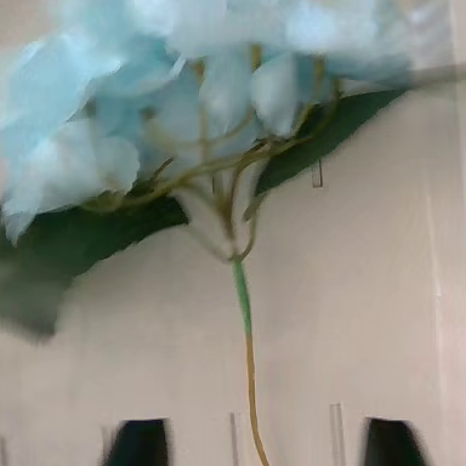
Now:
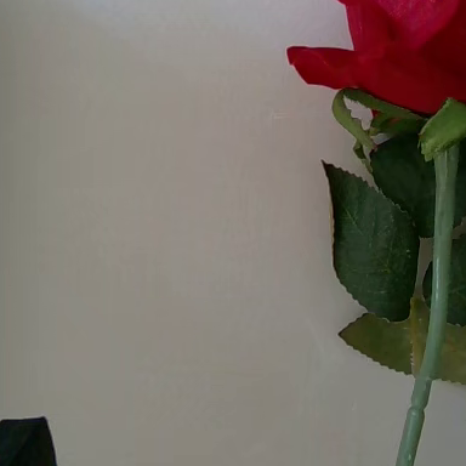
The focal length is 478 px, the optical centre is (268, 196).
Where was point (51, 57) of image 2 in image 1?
out of view
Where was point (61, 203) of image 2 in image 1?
out of view
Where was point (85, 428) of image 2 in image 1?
out of view
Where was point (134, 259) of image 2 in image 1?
out of view
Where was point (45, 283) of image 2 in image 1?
out of view
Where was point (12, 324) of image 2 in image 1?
out of view
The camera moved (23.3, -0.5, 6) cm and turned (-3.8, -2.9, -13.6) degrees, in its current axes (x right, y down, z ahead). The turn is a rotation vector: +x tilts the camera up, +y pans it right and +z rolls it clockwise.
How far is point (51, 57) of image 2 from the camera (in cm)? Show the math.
In image 1: out of view, so can't triangulate
Estimated depth ≈ 17.0 cm
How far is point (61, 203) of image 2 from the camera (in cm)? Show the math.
In image 1: out of view, so can't triangulate
Estimated depth ≈ 17.4 cm
